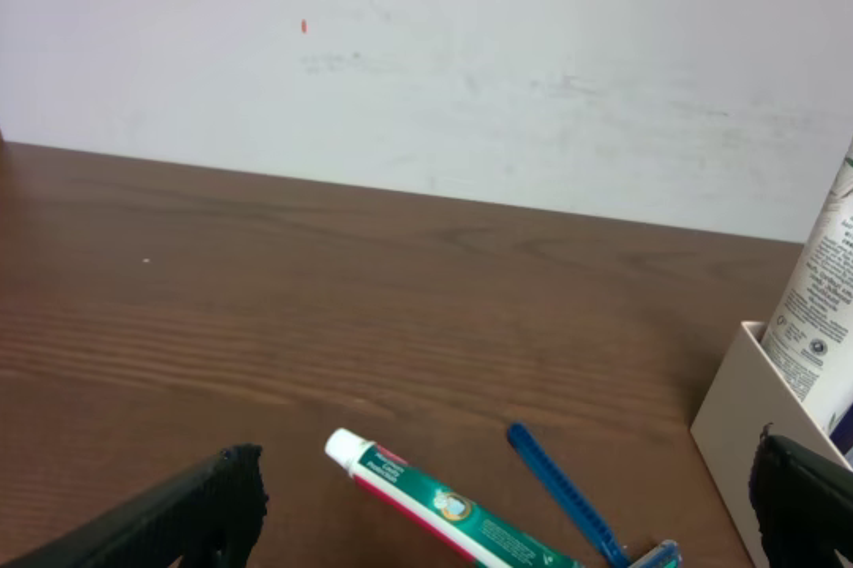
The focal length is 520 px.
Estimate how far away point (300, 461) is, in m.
0.28
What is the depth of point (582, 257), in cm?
53.1
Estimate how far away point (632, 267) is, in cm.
52.8
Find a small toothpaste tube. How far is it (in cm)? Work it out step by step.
Pixel: (492, 545)
Opposite edges: (435, 534), (458, 495)
Size in the image = √((458 − 435)² + (534 − 495)²) = 45 px
Actual size ≈ 2.1 cm
Depth = focal length × actual size ÷ size in the image = 520 × 2.1 ÷ 45 = 24.3 cm
